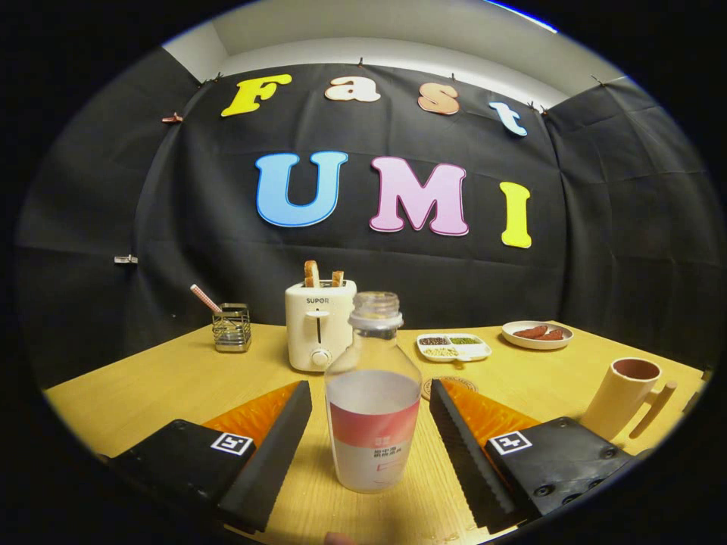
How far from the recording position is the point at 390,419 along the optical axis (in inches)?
4.59

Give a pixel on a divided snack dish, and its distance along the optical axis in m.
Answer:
(453, 347), 0.477 m

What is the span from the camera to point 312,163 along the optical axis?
0.722 metres

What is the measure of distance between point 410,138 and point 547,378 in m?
0.907

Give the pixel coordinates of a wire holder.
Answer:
[232, 327]

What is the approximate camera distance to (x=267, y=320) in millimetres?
707

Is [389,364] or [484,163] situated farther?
[484,163]

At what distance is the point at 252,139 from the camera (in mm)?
694

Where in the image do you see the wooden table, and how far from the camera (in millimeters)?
(188, 386), 272 millimeters

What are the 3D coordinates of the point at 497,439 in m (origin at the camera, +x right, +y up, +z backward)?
(0.048, -0.069, -0.059)

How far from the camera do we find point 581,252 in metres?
0.806

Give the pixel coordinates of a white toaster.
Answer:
(319, 323)

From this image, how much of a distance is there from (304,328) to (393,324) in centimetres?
26.4

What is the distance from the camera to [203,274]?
0.682 m

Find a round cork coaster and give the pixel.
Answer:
[466,384]

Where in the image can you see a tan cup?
(625, 396)

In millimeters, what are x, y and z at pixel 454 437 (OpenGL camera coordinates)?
(39, -82, -80)

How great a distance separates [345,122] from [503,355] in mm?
943

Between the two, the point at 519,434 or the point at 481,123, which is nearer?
the point at 519,434

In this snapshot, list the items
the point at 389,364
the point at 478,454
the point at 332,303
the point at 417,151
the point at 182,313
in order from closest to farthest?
the point at 478,454, the point at 389,364, the point at 332,303, the point at 182,313, the point at 417,151

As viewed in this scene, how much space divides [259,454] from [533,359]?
529mm

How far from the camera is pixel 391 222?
751 millimetres

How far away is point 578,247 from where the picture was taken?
82.1 centimetres
